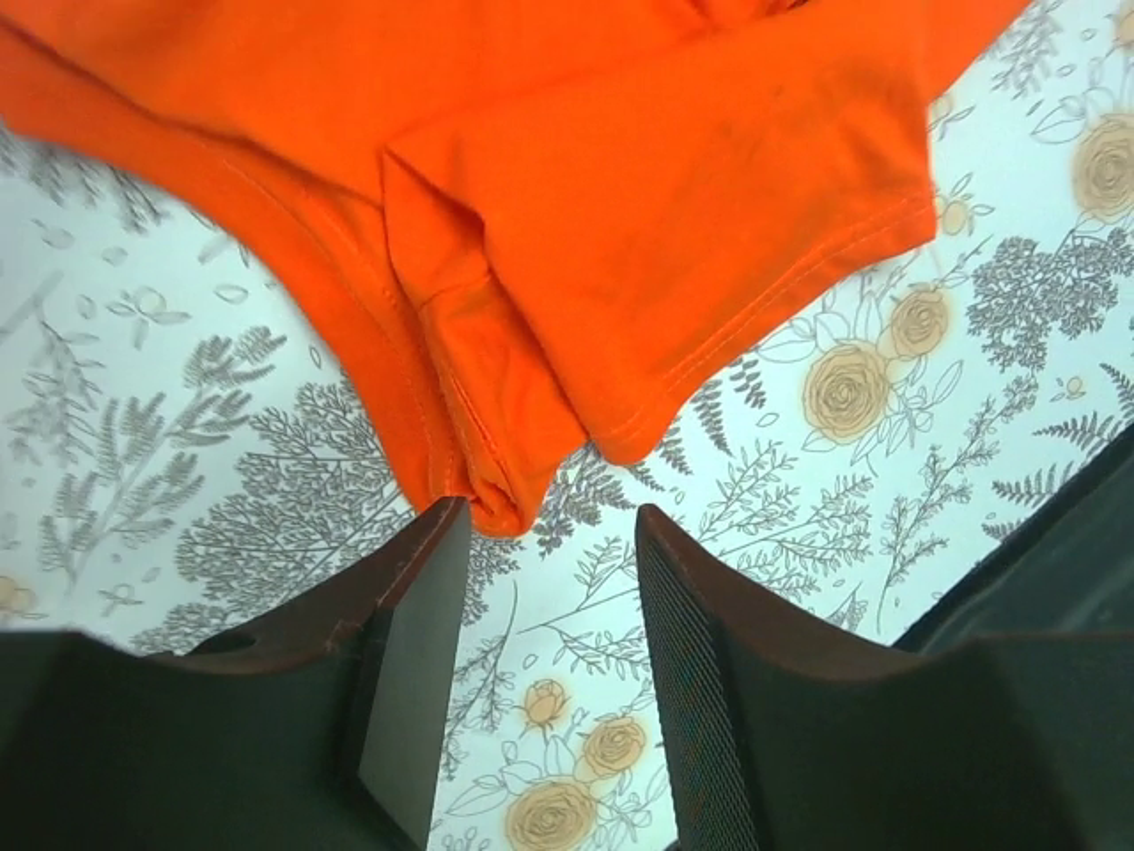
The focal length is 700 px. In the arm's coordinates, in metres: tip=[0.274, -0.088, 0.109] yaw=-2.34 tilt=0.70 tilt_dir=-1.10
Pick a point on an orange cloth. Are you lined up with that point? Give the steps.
Orange cloth: pixel (537, 211)
Going straight down, the gripper lands at: (490, 442)
Error right in the picture ~ 0.015 m
Error up in the picture ~ 0.068 m
Picture right, in the arm's axes = (cos(yaw), sin(yaw)) = (cos(-2.34), sin(-2.34)) = (-0.696, -0.718)
Picture up, in the arm's axes = (-sin(yaw), cos(yaw)) = (0.718, -0.696)
Move = error right * picture right + error up * picture up = 0.015 * (-0.696, -0.718) + 0.068 * (0.718, -0.696) = (0.038, -0.058) m
New position = tip + move = (0.274, -0.088) + (0.038, -0.058) = (0.312, -0.146) m
Length of the move = sqrt(0.038**2 + (-0.058)**2) = 0.069 m
Lined up (within 0.02 m)? 0.069 >= 0.02, so no
